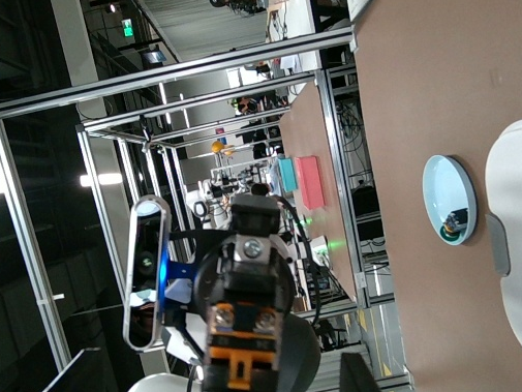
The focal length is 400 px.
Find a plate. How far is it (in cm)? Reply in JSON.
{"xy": [448, 184], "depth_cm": 78.2}
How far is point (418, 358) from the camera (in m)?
1.226
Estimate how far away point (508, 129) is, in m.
0.356
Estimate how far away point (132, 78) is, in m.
1.280
